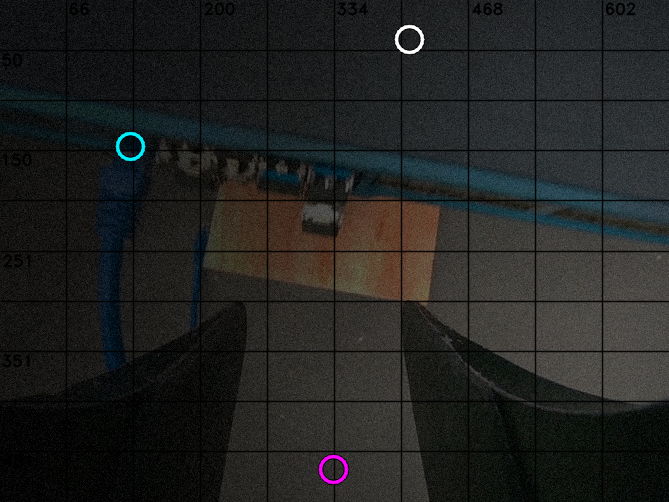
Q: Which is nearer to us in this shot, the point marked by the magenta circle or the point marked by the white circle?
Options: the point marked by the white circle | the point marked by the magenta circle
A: the point marked by the white circle
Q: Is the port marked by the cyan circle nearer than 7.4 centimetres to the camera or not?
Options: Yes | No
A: No
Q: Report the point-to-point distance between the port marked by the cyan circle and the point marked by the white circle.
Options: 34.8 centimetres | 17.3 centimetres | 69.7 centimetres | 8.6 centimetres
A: 8.6 centimetres
